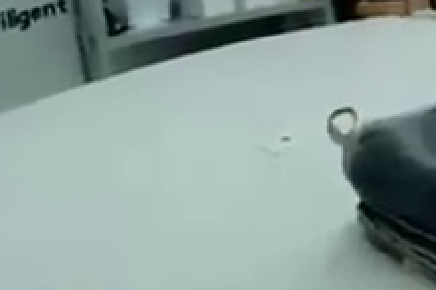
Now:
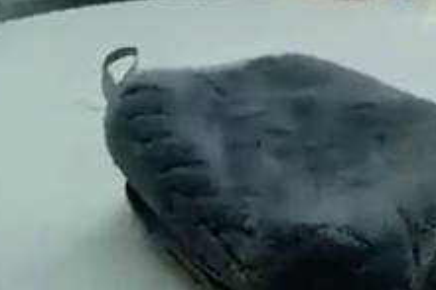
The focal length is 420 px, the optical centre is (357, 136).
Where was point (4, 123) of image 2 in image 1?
[197, 169]
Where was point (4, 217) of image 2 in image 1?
[247, 248]
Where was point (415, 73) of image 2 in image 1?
out of view
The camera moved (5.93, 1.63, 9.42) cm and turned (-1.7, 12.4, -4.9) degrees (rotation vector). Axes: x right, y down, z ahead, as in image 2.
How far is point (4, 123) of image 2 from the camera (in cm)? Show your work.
Same point in image 1: (197, 169)
Lens distortion: too large to triangulate
Depth by eye: about 27.3 cm
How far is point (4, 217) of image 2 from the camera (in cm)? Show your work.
Same point in image 1: (247, 248)
Lens distortion: too large to triangulate
Depth by eye: about 17.9 cm
